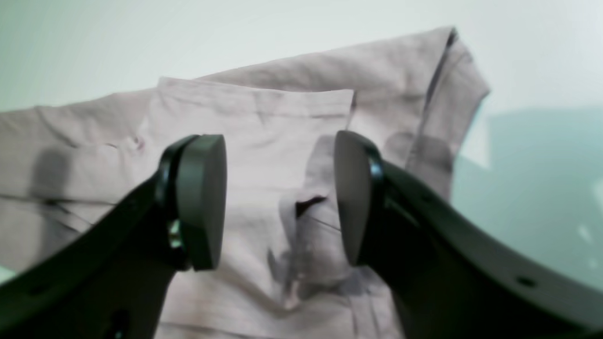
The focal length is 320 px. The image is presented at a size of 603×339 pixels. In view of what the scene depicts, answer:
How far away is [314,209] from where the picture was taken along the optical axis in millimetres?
201

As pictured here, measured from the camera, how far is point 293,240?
0.656 ft

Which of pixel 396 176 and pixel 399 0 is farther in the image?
pixel 399 0

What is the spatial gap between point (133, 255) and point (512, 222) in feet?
0.58

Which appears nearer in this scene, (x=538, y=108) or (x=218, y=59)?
(x=538, y=108)

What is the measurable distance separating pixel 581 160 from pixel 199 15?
282 mm

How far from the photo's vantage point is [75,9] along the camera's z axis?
1.097 feet

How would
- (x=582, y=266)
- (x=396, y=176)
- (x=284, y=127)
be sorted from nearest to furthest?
(x=396, y=176), (x=582, y=266), (x=284, y=127)

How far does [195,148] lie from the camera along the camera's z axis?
9.1 centimetres

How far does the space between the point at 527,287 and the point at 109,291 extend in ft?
0.24

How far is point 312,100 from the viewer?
0.698ft

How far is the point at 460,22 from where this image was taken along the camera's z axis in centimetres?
19.5

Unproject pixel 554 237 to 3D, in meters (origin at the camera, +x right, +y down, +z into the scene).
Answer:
(0.123, 0.033, 0.165)

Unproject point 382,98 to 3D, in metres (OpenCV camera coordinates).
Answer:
(0.049, -0.043, 0.197)

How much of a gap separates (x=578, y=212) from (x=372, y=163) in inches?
5.49

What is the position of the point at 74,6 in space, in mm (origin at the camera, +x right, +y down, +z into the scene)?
(-257, -185, 336)

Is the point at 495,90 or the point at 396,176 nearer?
the point at 396,176

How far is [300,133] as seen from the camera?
0.21 m

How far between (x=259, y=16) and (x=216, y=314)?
0.22 m

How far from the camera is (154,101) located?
258 mm

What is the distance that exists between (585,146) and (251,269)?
191mm

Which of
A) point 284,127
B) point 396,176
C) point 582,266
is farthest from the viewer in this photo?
point 284,127

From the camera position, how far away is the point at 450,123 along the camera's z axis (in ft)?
0.62
